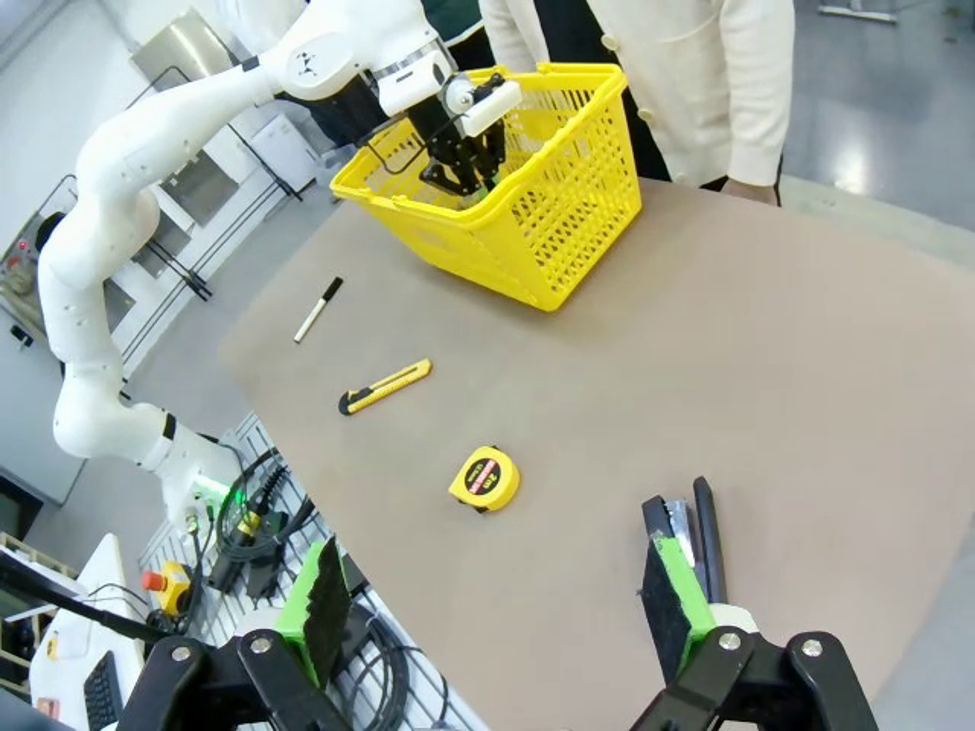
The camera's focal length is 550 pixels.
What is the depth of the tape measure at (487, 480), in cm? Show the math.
Real size ≈ 5.6 cm
Opposite edges: (472, 505), (505, 455)
Size in pixels = √((505 - 472)² + (505 - 455)²) = 60 px
Distance from the camera = focal length × real size / size in pixels = 550 × 5.6 / 60 = 51.3 cm
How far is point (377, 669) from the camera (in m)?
0.637
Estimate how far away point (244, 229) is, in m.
4.220
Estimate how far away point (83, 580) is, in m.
1.045
